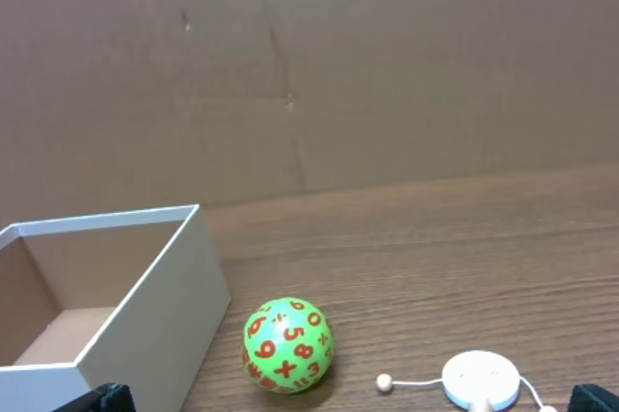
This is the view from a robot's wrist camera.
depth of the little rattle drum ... 30.4 cm
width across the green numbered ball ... 6.3 cm
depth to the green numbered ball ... 29.6 cm
